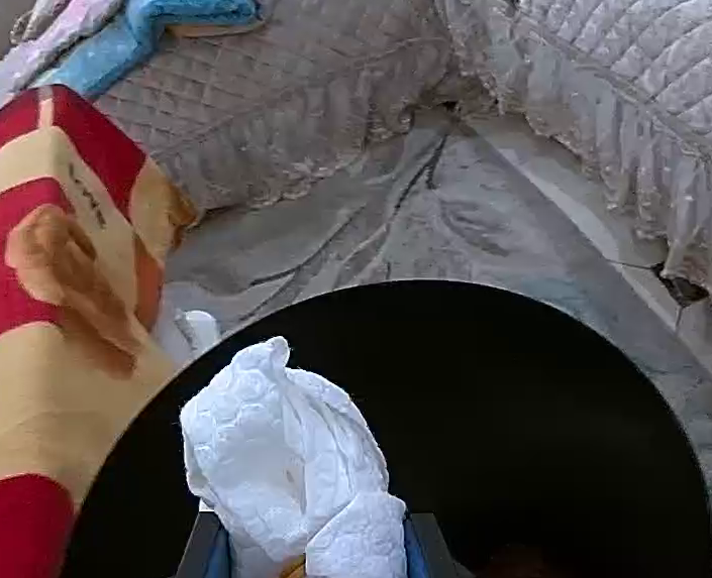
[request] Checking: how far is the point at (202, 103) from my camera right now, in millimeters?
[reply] 990
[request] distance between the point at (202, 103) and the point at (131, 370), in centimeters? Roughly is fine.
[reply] 78
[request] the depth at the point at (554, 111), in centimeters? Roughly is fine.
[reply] 87
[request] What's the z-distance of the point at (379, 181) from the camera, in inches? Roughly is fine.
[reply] 43
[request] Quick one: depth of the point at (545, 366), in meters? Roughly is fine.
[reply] 0.20
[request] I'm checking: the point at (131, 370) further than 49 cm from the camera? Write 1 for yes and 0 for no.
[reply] 0
